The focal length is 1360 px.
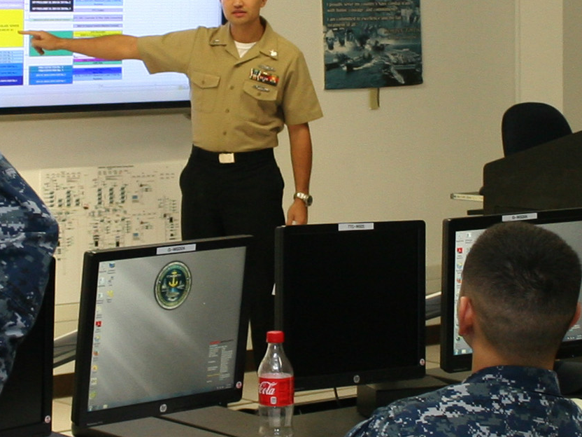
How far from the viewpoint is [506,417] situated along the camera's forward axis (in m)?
1.85

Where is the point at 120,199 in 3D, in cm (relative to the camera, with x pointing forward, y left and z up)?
(538, 68, 8)

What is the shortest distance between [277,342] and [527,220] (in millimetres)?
764

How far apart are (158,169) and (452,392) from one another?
3.73m

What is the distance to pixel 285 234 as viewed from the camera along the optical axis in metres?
2.89

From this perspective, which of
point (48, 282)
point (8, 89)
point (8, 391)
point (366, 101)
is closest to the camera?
point (48, 282)

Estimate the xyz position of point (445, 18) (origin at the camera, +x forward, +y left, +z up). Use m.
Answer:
(6.39, -0.70, 0.90)

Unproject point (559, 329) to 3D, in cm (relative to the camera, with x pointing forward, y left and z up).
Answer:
(199, -38, -16)

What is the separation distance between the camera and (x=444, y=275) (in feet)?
10.4

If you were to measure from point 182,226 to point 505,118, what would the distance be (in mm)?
1420

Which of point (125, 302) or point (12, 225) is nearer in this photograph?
point (12, 225)

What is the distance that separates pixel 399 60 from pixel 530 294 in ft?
14.1

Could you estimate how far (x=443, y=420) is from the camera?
71.2 inches

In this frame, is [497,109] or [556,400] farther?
[497,109]

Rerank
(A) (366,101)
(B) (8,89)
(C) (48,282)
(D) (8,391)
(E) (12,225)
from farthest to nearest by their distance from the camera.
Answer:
(A) (366,101) > (B) (8,89) > (D) (8,391) > (C) (48,282) > (E) (12,225)

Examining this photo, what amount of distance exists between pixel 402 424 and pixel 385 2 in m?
4.51

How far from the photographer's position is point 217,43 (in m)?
5.36

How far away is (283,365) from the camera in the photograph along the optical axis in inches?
111

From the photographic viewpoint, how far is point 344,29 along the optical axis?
19.6 ft

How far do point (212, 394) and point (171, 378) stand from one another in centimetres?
12

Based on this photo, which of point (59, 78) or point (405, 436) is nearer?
point (405, 436)

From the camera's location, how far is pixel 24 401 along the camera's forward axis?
2467mm

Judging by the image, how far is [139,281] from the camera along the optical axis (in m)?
2.64
